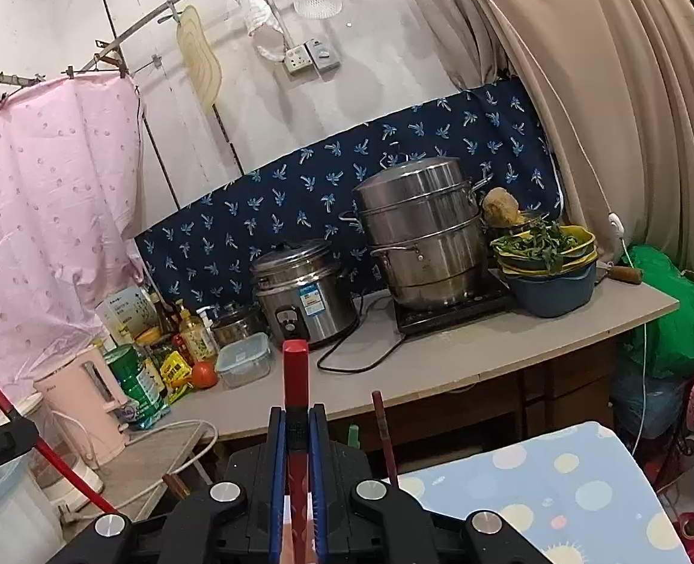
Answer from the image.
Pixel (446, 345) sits 0.757 m from the camera.
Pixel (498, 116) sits 0.994 m from the camera.
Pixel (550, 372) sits 0.733 m from the camera.
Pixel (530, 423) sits 0.786 m from the camera.
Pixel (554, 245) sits 0.640 m from the camera.
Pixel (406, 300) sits 0.883 m from the camera.
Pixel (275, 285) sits 0.943 m from the camera.
